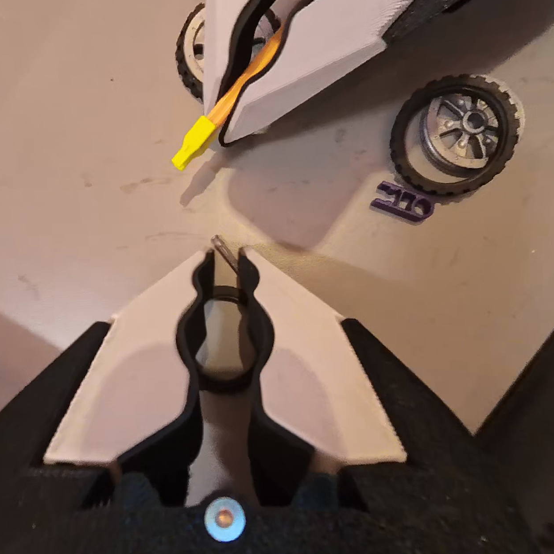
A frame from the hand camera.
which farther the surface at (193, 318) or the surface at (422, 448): the surface at (193, 318)
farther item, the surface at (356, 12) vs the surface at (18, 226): the surface at (18, 226)
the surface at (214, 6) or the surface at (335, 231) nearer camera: the surface at (214, 6)
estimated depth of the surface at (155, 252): 15.2 cm
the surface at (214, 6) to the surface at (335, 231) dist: 9.1 cm
